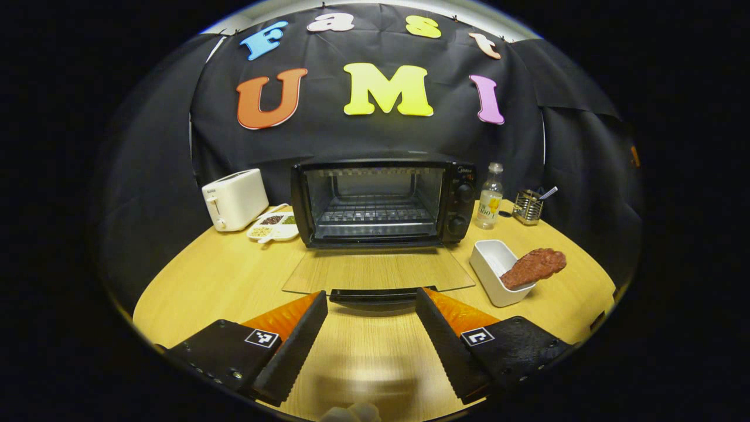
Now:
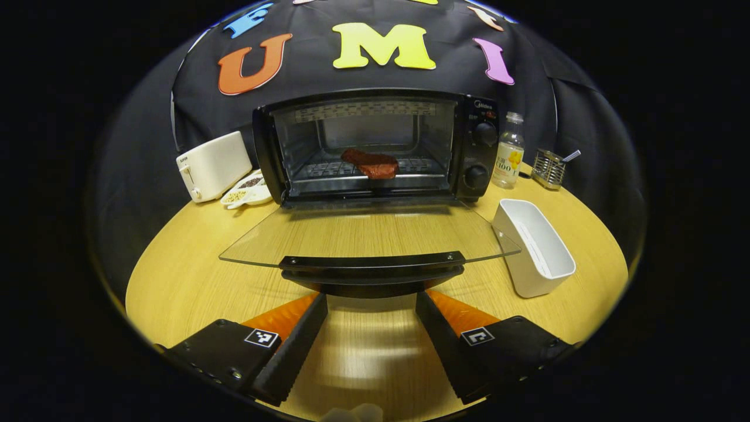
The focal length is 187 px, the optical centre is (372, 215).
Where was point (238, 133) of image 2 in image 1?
[258, 171]
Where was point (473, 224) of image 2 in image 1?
[454, 262]
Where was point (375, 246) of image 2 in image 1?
[382, 277]
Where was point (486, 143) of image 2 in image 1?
[464, 201]
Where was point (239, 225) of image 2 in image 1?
[269, 258]
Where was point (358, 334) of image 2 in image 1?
[373, 334]
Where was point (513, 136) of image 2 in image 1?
[493, 185]
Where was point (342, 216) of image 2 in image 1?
[356, 255]
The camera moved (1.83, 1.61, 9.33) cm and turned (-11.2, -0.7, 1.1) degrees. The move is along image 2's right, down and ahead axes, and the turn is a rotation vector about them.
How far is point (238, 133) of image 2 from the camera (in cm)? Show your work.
Same point in image 1: (258, 171)
Lens distortion: too large to triangulate
Estimated depth ≈ 40.2 cm
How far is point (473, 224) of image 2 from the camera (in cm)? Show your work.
Same point in image 1: (454, 262)
Lens distortion: too large to triangulate
Estimated depth ≈ 23.6 cm
